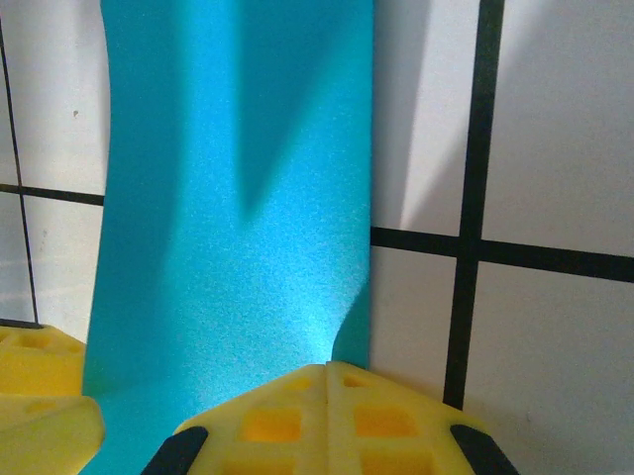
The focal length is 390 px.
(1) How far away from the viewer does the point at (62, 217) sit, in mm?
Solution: 161 millimetres.
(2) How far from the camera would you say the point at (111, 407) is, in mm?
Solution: 137 millimetres.
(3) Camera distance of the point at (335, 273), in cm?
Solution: 8.8 centimetres.
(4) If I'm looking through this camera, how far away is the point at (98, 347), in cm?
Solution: 13.6 centimetres.
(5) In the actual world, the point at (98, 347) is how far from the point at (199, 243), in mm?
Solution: 63 millimetres.
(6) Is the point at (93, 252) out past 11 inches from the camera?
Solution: No.
